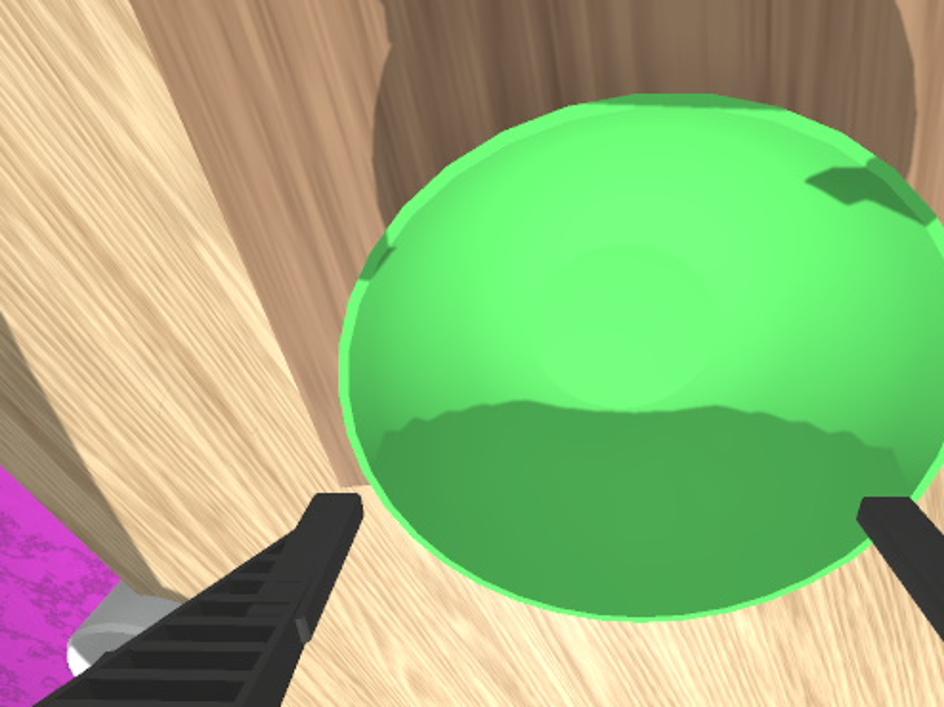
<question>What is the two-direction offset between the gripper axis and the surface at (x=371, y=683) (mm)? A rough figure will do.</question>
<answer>left: 122mm, down: 259mm</answer>
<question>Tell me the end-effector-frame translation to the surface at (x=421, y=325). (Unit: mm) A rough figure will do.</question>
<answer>left: 57mm, up: 8mm, forward: 77mm</answer>
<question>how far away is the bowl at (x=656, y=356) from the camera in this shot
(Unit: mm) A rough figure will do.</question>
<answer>212mm</answer>
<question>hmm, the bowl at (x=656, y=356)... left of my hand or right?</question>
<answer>right</answer>
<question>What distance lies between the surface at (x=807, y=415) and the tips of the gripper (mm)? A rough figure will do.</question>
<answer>116mm</answer>
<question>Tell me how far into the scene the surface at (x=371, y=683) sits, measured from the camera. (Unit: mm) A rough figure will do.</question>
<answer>333mm</answer>
